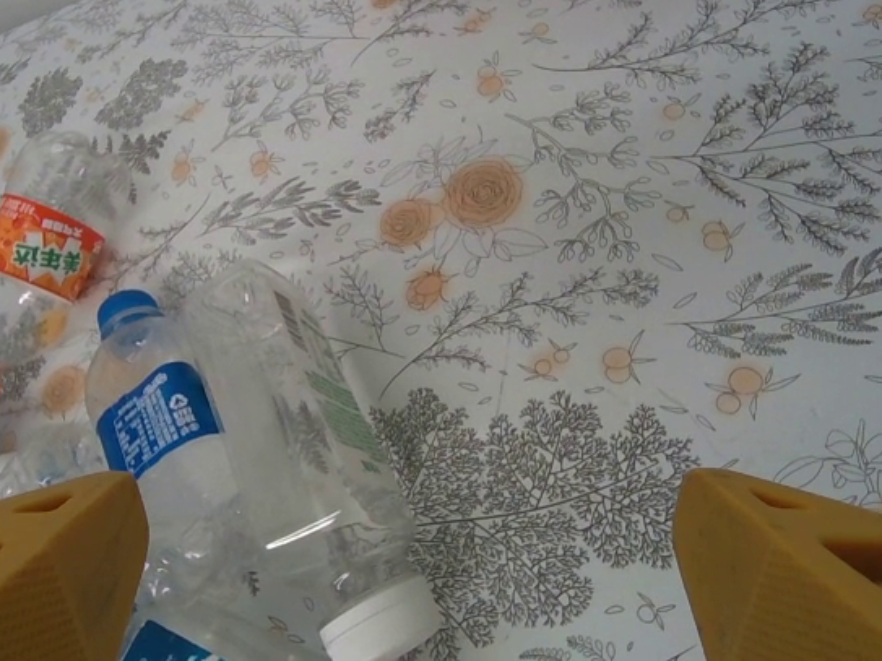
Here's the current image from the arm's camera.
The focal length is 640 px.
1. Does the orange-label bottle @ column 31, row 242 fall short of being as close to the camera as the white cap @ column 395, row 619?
Yes.
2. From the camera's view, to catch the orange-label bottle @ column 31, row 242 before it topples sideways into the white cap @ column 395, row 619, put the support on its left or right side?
Right.
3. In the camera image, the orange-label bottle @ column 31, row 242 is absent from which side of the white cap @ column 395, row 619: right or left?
Right.
